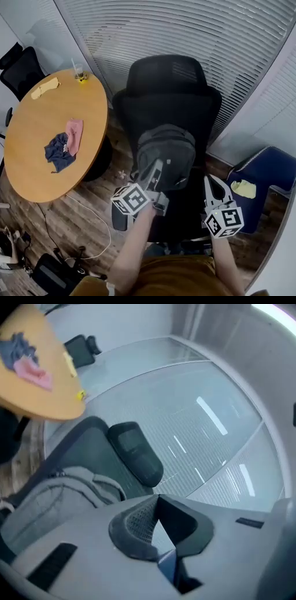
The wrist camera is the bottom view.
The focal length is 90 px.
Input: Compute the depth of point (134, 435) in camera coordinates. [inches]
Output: The distance between the lens and point (134, 435) is 15.7 in.
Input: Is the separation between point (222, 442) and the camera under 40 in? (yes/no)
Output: yes
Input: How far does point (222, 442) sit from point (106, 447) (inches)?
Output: Between point (106, 447) and point (222, 442), the distance is 30.3 in.
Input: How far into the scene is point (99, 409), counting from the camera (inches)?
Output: Point (99, 409) sits 25.1 in from the camera.
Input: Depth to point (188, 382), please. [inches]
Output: Along the camera's viewing axis, point (188, 382) is 24.5 in out.
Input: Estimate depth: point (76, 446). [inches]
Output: The distance between the camera and point (76, 446) comes out to 11.4 in.
